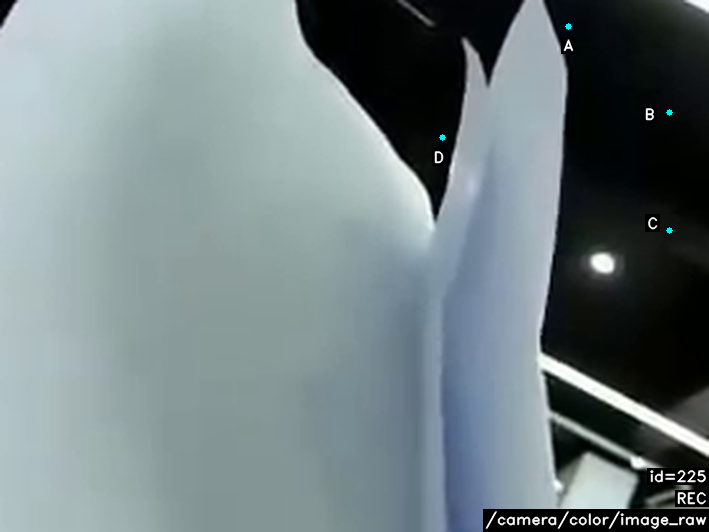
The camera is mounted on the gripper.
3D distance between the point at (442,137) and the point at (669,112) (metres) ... 1.40
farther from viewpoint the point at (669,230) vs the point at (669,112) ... point at (669,230)
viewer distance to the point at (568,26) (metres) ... 2.10
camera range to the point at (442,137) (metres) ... 3.18
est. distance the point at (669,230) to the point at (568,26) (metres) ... 1.29
